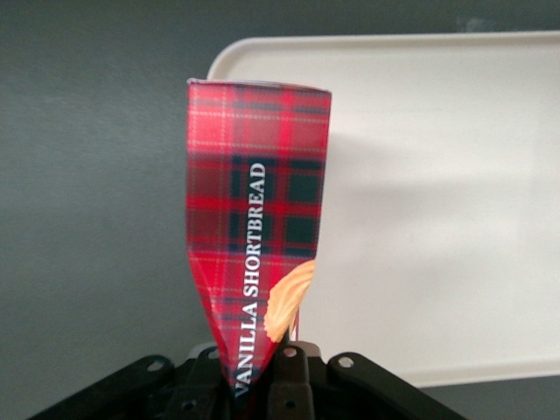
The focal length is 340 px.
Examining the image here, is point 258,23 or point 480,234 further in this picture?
point 480,234

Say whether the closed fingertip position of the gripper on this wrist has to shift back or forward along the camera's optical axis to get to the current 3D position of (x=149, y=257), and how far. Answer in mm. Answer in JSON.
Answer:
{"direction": "forward", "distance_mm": 87}

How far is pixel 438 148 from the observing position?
0.821 ft

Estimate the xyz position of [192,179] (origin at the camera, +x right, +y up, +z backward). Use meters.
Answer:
(-0.024, 0.009, -0.092)

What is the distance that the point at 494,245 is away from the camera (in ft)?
0.874

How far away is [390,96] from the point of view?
0.793ft

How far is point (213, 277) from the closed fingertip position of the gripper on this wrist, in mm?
76

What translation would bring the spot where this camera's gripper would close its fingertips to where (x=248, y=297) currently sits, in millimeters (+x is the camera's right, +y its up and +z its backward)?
(2, 28, 66)

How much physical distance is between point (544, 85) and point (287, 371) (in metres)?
0.279

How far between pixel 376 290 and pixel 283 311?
186 mm

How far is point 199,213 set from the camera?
0.093m

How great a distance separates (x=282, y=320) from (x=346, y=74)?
0.636 ft

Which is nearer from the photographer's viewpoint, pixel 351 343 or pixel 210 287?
pixel 210 287

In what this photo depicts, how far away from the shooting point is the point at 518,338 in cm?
28.3

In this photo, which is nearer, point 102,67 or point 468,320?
point 102,67

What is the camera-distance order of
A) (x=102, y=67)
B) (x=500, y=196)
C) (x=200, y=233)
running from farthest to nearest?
(x=500, y=196) > (x=102, y=67) > (x=200, y=233)

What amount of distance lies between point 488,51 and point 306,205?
234 millimetres

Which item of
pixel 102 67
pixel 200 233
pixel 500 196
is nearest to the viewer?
pixel 200 233

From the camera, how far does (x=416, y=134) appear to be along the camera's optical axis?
24.7 cm

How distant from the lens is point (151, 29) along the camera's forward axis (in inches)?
8.84

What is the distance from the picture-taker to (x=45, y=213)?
239mm

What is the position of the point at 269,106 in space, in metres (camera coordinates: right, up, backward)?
(-0.004, 0.028, -0.089)

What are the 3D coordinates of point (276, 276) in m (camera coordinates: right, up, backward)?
(-0.002, -0.018, -0.097)

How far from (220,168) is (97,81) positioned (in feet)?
0.624

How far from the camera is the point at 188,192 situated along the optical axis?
0.303 ft

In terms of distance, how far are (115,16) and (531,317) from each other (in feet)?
1.273

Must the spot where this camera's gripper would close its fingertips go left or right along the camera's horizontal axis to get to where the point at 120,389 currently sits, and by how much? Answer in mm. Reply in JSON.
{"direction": "left", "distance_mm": 34}
